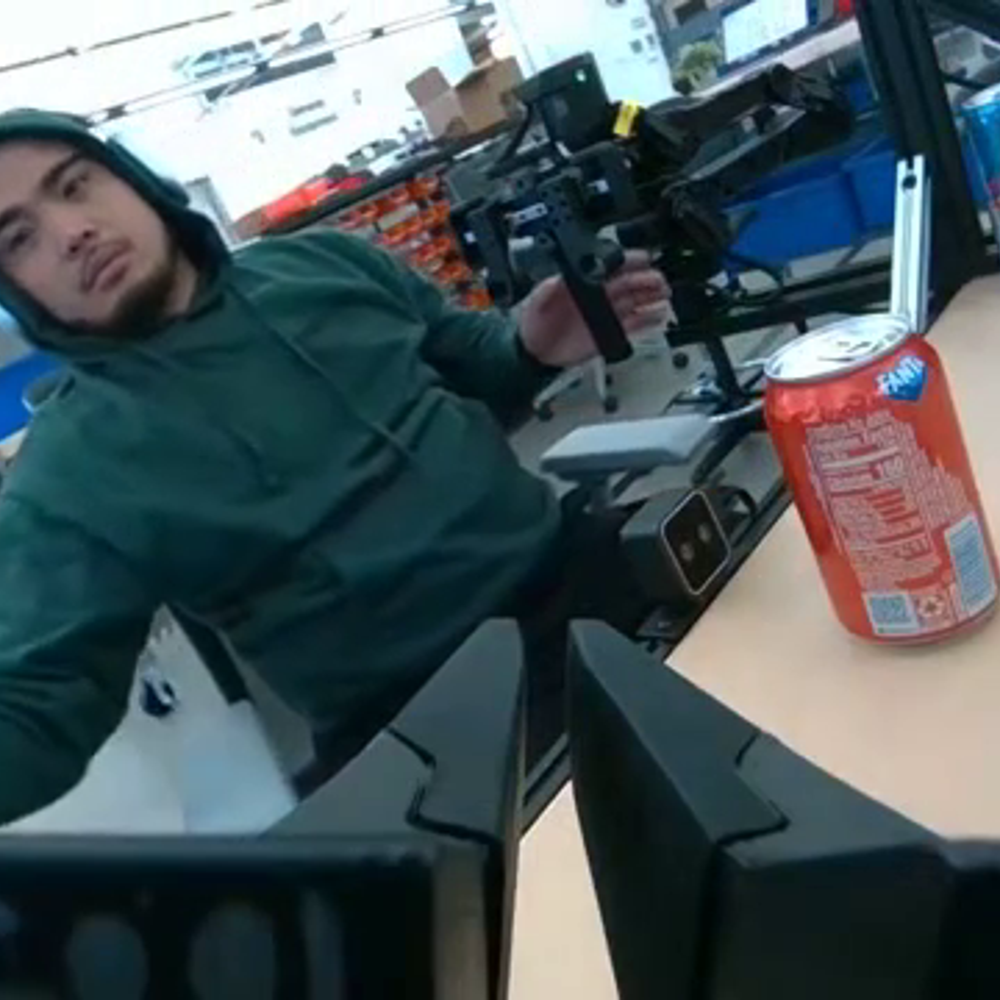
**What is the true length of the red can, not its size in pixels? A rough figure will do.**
In real life, the red can is about 12 cm long.

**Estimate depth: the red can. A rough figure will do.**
The distance from the camera to the red can is 31 cm.

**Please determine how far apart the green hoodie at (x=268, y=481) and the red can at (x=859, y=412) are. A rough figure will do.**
The straight-line distance between the green hoodie at (x=268, y=481) and the red can at (x=859, y=412) is 43 cm.

